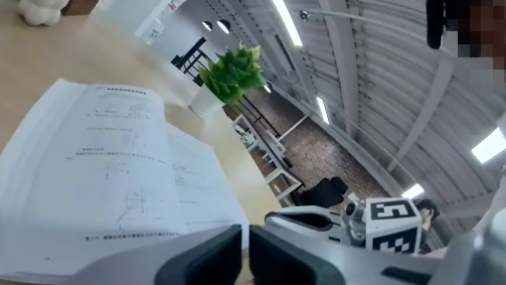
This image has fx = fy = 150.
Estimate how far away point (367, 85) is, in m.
2.364
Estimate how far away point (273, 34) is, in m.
3.454
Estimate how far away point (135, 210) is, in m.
0.095
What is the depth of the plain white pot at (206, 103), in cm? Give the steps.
True size ≈ 8.3 cm
Opposite edges: (196, 96), (214, 112)
Size in pixels = √((214 − 196)² + (112 − 96)²) = 24 px
Distance = focal length × true size ÷ size in pixels = 150 × 8.3 ÷ 24 = 51.9 cm
